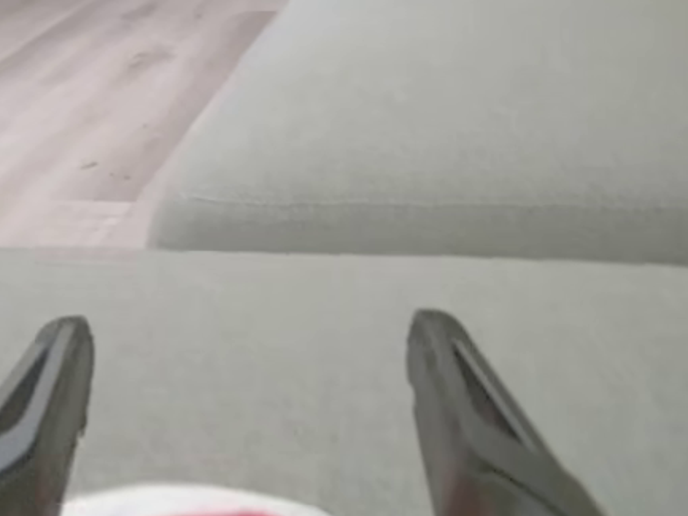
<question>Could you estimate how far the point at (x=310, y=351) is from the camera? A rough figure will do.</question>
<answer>around 35 centimeters</answer>
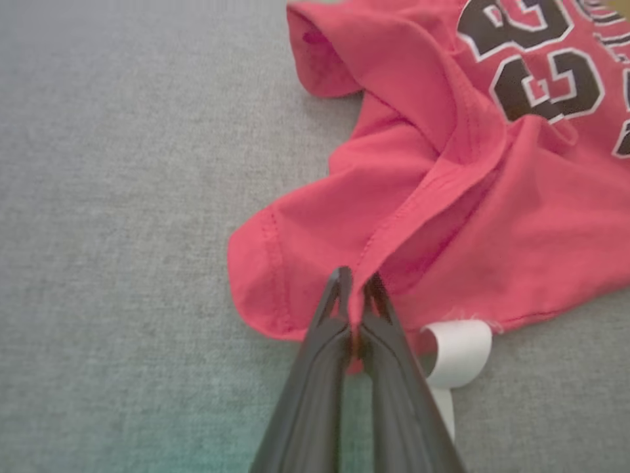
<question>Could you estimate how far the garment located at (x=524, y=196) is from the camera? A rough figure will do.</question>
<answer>around 13 centimeters</answer>
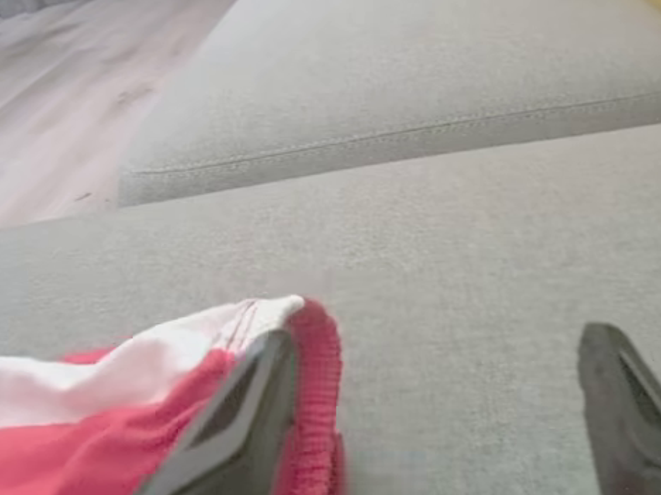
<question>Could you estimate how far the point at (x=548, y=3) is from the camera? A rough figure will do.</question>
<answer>around 69 centimeters</answer>
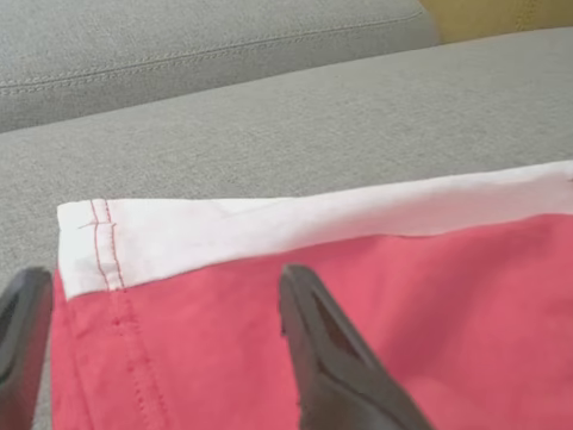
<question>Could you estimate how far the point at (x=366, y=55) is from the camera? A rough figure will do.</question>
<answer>around 59 centimeters</answer>
